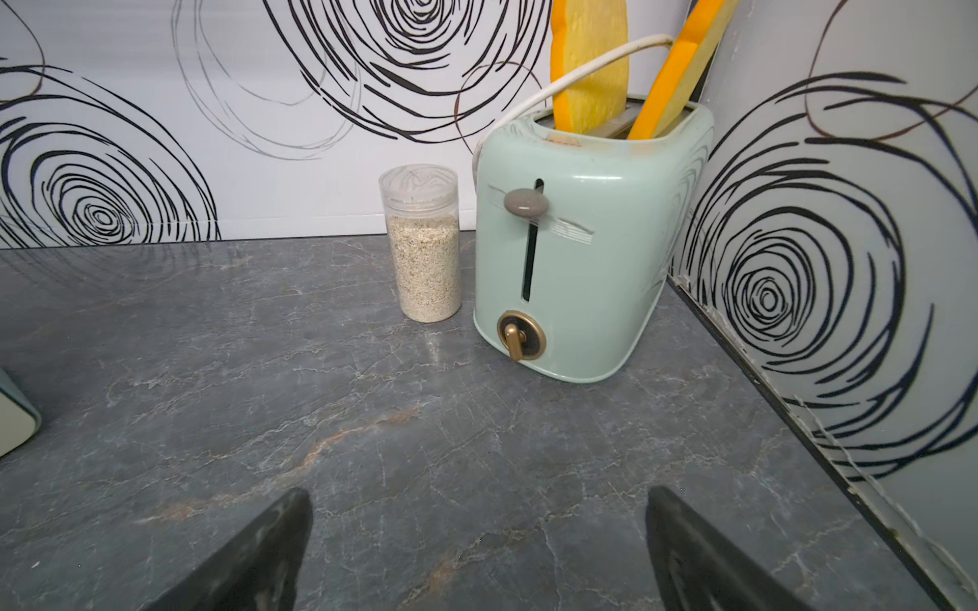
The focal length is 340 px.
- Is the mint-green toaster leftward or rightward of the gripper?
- Right
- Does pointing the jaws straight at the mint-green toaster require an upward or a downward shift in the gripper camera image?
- Up
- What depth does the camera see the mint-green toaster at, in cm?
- Approx. 18.0 cm
